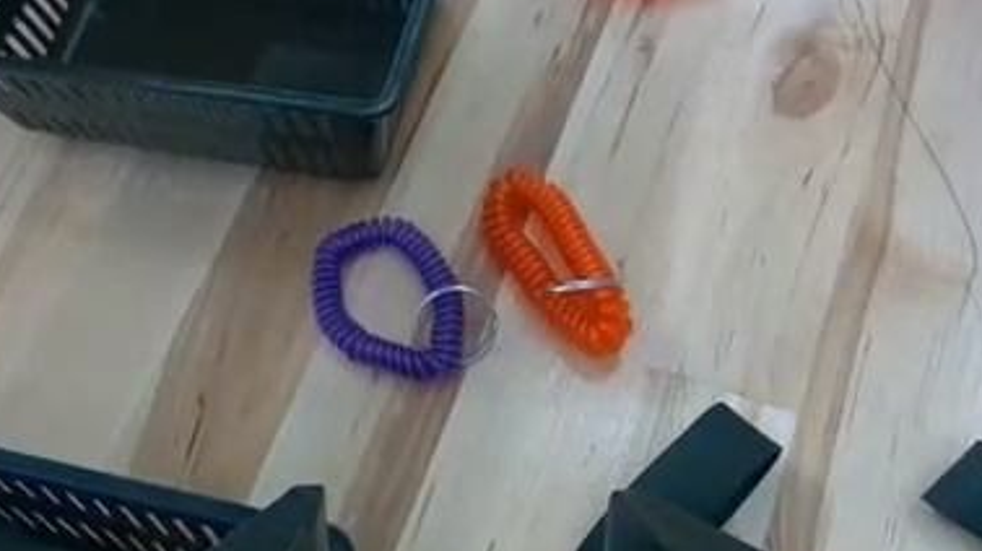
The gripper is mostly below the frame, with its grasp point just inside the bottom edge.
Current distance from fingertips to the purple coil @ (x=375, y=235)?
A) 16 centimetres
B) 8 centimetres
A) 16 centimetres
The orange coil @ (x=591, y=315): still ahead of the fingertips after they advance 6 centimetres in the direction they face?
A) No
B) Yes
B) Yes
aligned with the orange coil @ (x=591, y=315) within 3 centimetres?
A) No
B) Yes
A) No
